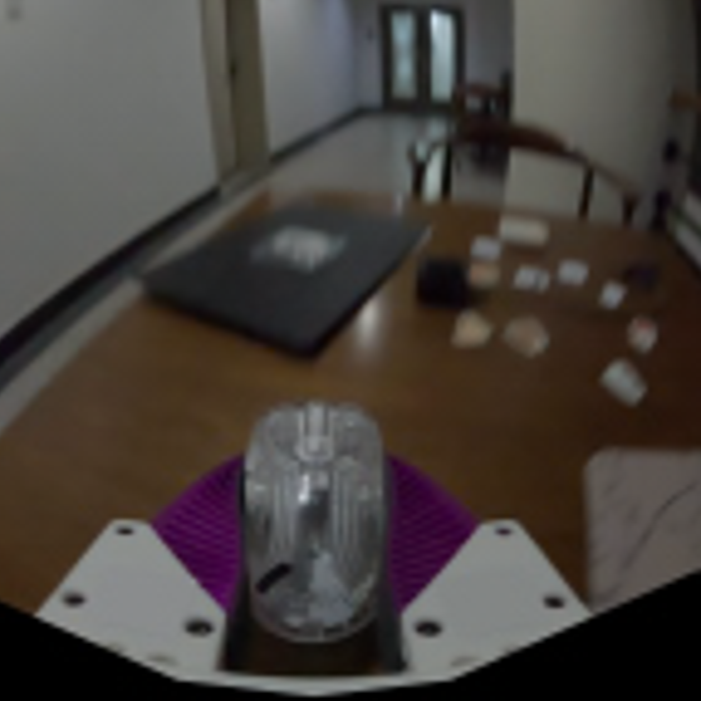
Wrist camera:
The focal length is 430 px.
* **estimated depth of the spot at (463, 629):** 2.7 inches
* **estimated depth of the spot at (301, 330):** 14.0 inches
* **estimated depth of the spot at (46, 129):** 52.6 inches
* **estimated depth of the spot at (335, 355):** 13.8 inches
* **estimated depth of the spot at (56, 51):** 46.7 inches
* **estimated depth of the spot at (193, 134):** 96.7 inches
